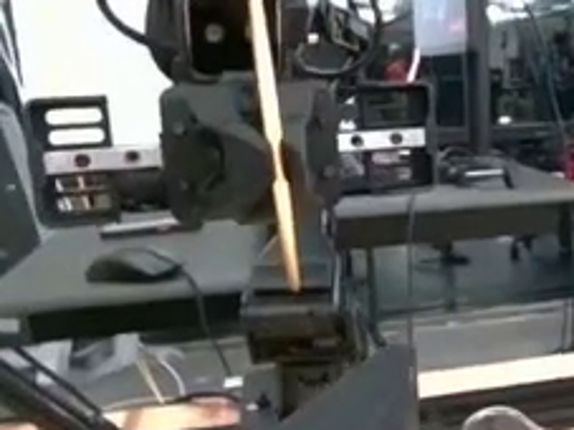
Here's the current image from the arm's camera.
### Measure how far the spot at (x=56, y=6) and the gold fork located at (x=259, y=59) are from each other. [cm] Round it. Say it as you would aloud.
three hundred one centimetres

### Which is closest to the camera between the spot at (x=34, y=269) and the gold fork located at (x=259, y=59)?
the gold fork located at (x=259, y=59)

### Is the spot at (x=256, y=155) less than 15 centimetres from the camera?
no

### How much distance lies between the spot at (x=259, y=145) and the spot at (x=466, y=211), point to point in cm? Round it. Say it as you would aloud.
seventy-three centimetres

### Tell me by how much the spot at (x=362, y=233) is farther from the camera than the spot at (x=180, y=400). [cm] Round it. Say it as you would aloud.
twenty-two centimetres

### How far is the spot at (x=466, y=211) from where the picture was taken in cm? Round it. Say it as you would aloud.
one hundred six centimetres

